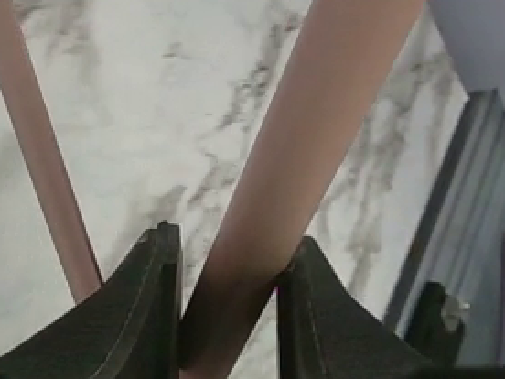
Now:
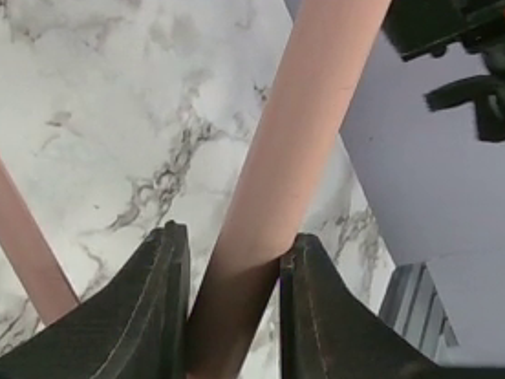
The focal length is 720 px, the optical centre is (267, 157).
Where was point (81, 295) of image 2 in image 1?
[201, 185]
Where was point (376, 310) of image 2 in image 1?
[446, 140]
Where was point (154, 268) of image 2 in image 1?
on the gripper
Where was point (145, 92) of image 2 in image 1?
[238, 2]
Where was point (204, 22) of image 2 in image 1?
out of view
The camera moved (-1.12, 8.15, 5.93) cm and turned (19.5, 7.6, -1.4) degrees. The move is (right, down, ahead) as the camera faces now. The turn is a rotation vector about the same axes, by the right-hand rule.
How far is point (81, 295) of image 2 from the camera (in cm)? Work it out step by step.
In image 1: (201, 185)
Lens distortion: small
Corrected for the turn = (201, 185) rotated by (-19.5, -7.6, 1.4) degrees = (89, 445)
Disparity in y = 445 - 295 = 150 px
Pixels from centre = 445 - 157 = 288 px
Depth = (focal length · move down - pixels from centre · move ahead) / disparity = (720 · 8.15 - 288 · 5.93) / 150 = (5868 - 1707.84) / 150 = 4160.16 / 150 = 27.7 cm
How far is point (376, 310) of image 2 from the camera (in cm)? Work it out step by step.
In image 1: (446, 140)
Lens distortion: small
Corrected for the turn = (446, 140) rotated by (-19.5, -7.6, 1.4) degrees = (350, 394)
Disparity in y = 394 - 310 = 84 px
Pixels from centre = 394 - 157 = 237 px
Depth = (focal length · move down - pixels from centre · move ahead) / disparity = (720 · 8.15 - 237 · 5.93) / 84 = (5868 - 1405.41) / 84 = 4462.59 / 84 = 53.1 cm
